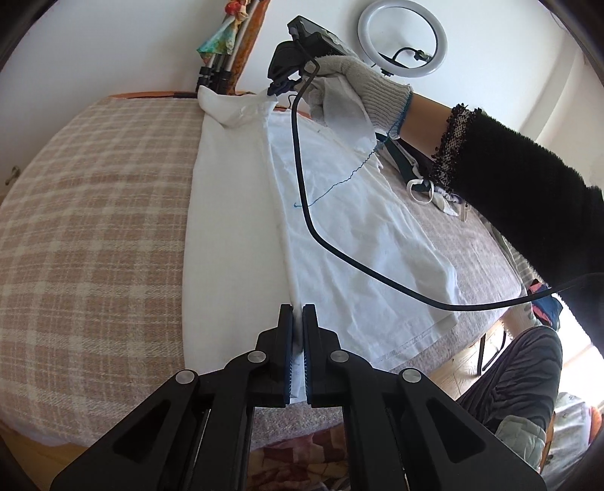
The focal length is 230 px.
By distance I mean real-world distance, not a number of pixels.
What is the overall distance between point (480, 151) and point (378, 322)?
0.554 feet

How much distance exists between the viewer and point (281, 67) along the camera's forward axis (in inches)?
9.95

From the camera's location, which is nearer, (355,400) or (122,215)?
(355,400)

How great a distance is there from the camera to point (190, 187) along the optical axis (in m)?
0.21

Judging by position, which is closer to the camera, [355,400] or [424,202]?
[355,400]

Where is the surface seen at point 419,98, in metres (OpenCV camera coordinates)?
(0.124, -0.154, 0.174)

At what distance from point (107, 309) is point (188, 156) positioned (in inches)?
7.89

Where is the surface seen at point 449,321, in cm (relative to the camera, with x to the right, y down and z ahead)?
(16.6, 7.8, 20.8)

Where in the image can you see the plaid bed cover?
(94, 211)

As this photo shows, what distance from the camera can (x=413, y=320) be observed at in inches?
7.73

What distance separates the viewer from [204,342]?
0.12 metres

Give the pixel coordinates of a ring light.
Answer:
[402, 35]

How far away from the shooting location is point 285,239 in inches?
7.53

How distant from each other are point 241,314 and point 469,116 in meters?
0.25

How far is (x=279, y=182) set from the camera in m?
0.26

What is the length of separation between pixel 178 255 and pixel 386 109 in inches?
9.22

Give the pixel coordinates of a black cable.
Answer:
(341, 255)

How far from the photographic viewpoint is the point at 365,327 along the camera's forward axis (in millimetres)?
173

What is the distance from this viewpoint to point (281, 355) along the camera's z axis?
0.262ft

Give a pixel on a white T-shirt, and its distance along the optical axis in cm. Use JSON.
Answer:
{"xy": [234, 211], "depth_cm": 19.8}

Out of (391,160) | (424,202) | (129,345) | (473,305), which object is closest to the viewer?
(129,345)
